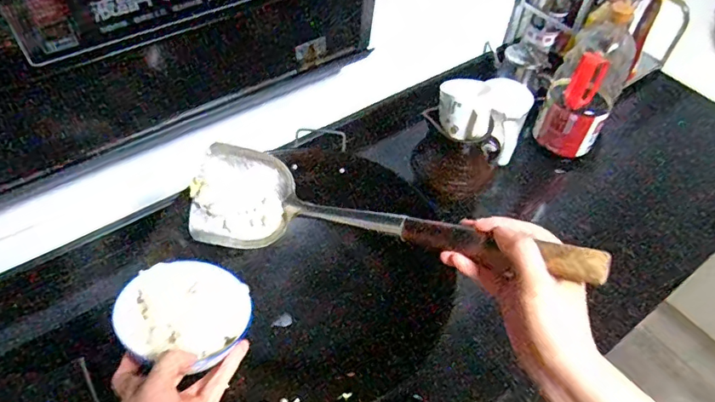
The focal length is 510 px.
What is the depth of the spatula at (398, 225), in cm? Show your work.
Edges: (191, 228), (609, 267)
Real size ≈ 37.6 cm
Size in the image = √((609 − 191)² + (267 − 228)²) = 420 px
Distance from the camera = focal length × real size / size in the image = 510 × 37.6 / 420 = 45.7 cm
